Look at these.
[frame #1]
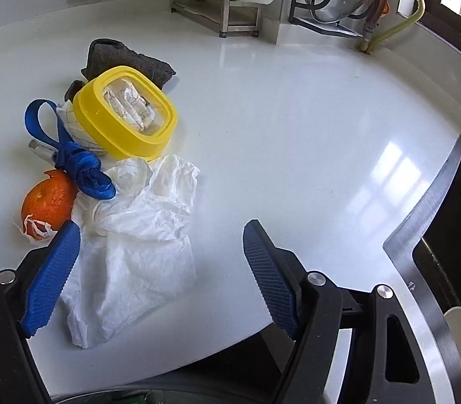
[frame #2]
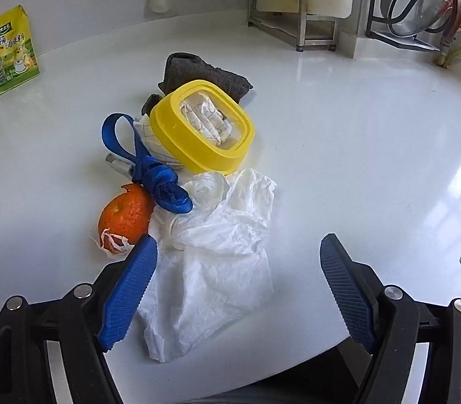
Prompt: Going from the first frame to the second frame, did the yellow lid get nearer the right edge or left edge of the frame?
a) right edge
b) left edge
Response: a)

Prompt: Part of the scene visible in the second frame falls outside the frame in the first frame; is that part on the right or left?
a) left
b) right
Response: a)

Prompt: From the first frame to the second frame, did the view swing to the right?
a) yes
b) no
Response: b)

